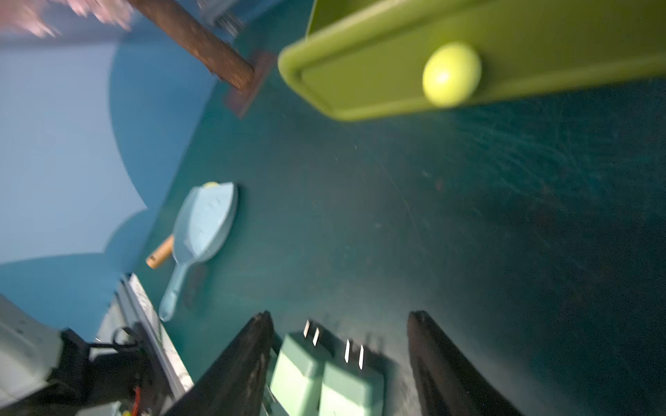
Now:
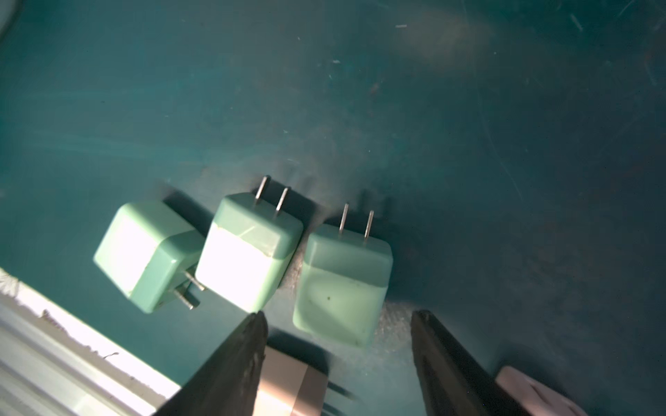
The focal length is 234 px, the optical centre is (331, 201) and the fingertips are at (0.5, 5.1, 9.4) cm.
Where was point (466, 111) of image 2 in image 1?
[422, 273]
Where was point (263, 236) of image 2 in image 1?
[302, 362]
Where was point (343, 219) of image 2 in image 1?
[347, 352]
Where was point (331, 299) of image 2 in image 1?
[335, 413]
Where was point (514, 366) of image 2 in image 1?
out of view
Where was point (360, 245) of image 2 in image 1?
[357, 373]
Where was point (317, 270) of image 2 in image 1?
[328, 389]
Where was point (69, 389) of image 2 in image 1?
out of view
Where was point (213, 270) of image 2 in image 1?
[278, 384]
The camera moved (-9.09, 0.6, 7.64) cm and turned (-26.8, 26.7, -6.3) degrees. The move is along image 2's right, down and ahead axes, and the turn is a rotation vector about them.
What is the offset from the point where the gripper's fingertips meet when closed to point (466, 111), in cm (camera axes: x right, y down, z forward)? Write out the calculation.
Same point in image 1: (422, 273)
Lens distortion: small
Without the rotation = (422, 273) rotated by (26.8, -26.7, 6.3) degrees = (304, 161)
Shift in x = 304 - 466 = -162 px
Pixels from centre = 304 - 331 = -27 px
Depth = (focal length * move right - pixels from centre * move ahead) / shift = (234 * (-9.09) - (-27) * 7.64) / (-162) = (-2127.06 - (-206.28)) / (-162) = -1920.78 / (-162) = 11.9 cm
Right of the camera ≈ 6.9 cm
Down from the camera ≈ -4.3 cm
From the fingertips = (right, down, depth) - fingertips = (6.9, -4.3, 11.9) - (0.5, 5.1, 9.4) = (6.4, -9.4, 2.5) cm
Between the fingers? no
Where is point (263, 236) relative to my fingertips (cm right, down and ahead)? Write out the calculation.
Same point in image 1: (302, 362)
Lens distortion: small
Without the rotation = (302, 362) rotated by (26.8, -26.7, 6.3) degrees = (179, 236)
Shift in x = 179 - 263 = -84 px
Pixels from centre = 179 - 331 = -152 px
Depth = (focal length * move right - pixels from centre * move ahead) / shift = (234 * (-9.09) - (-152) * 7.64) / (-84) = (-2127.06 - (-1161.28)) / (-84) = -965.78 / (-84) = 11.5 cm
Right of the camera = (x - centre x) * depth / focal length = (263 - 331) * 11.5 / 234 = -3.3 cm
Down from the camera = (y - centre y) * depth / focal length = (236 - 201) * 11.5 / 234 = 1.7 cm
From the fingertips = (right, down, depth) - fingertips = (-3.3, 1.7, 11.5) - (0.5, 5.1, 9.4) = (-3.8, -3.4, 2.1) cm
Between the fingers? no
